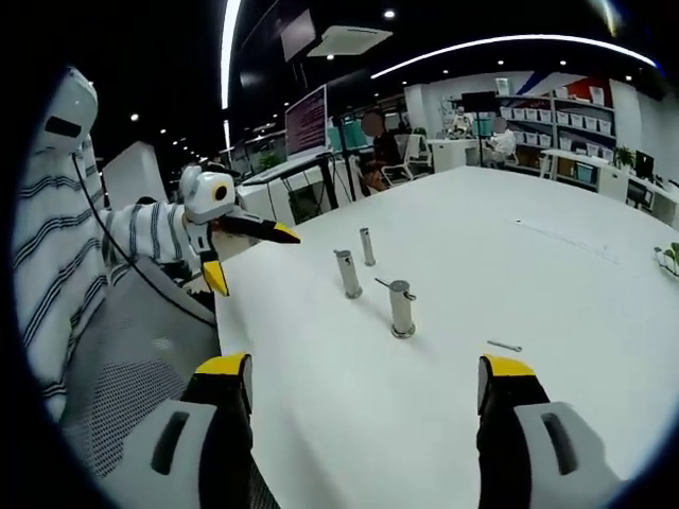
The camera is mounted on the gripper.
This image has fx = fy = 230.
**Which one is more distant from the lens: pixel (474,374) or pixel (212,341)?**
pixel (212,341)

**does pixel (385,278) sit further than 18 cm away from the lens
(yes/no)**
Yes.

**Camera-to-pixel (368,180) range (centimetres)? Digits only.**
234.8

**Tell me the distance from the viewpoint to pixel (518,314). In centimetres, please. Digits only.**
20.6

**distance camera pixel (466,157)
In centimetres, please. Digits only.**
311.7

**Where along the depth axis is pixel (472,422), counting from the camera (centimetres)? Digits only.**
12.8

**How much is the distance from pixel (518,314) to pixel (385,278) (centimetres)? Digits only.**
19.3

